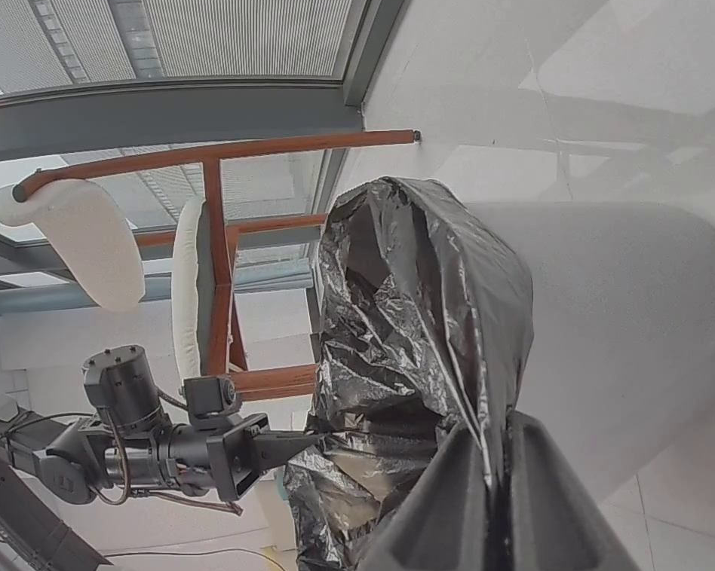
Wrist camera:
the point at (204, 241) z distance from camera: 646 millimetres
the point at (660, 71) z distance from camera: 203 millimetres
the point at (605, 192) z distance from camera: 294 millimetres
the point at (467, 165) z distance from camera: 547 millimetres
the point at (665, 10) z distance from camera: 181 millimetres
the point at (154, 298) z distance from camera: 3043 millimetres
